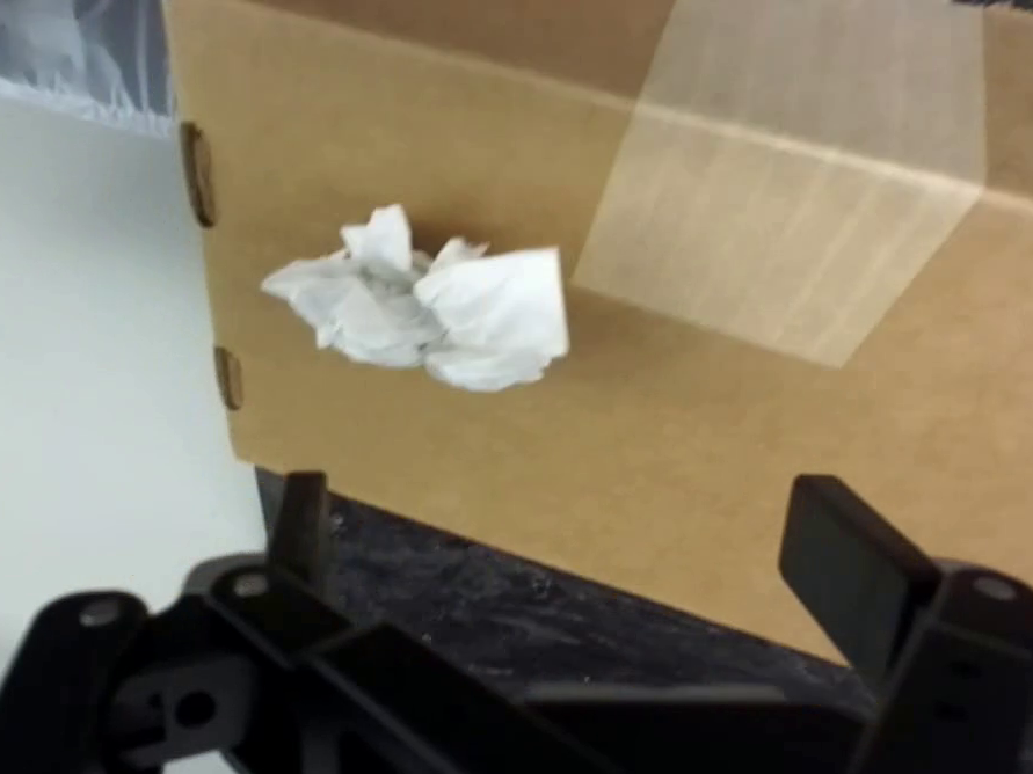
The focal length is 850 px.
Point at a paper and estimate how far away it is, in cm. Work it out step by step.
Position in the image: (458, 311)
Edge pixels: (298, 261), (567, 335)
Span in pixels = √((567 − 298)² + (335 − 261)²) = 279 px
True span ≈ 7.1 cm
Distance from the camera = focal length × true span ÷ span in pixels = 850 × 7.1 ÷ 279 = 21.6 cm
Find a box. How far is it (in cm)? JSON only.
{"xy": [819, 175], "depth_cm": 19.0}
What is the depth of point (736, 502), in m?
0.28
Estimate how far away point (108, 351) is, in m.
0.74
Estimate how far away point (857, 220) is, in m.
0.20
